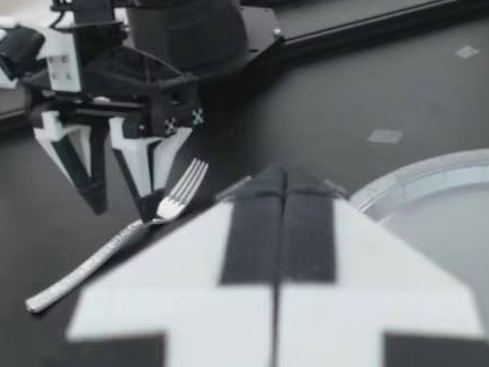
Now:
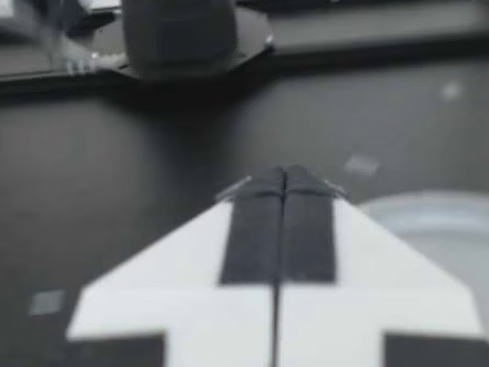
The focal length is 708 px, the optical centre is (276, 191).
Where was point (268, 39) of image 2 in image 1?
[277, 31]
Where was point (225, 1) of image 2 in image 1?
[228, 1]
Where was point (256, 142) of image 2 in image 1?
[277, 131]
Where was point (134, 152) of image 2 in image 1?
hidden
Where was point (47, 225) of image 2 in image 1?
[83, 240]
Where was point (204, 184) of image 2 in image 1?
[231, 179]
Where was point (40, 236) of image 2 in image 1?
[78, 251]
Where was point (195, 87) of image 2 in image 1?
[212, 88]
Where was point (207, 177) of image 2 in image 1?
[233, 172]
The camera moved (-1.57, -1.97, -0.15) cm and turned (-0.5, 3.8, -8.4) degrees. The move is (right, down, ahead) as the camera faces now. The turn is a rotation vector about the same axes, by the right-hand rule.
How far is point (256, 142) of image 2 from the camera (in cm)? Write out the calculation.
Match in image 1: (277, 131)
Lens distortion: small
With the camera's turn undone = (277, 131) rotated by (0.5, -3.8, 8.4) degrees = (239, 122)
Parallax in y = 122 - 142 = -20 px
Pixels from centre = 122 - 191 = -69 px
Depth = (focal length · move down - pixels from centre · move ahead) / parallax = (708 · (-1.97) - (-69) · (-0.15)) / (-20) = (-1394.76 - 10.35) / (-20) = -1405.11 / (-20) = 70.3 cm
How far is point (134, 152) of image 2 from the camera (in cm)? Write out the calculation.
Match in image 1: hidden, so can't triangulate
Depth ≈ 68.0 cm
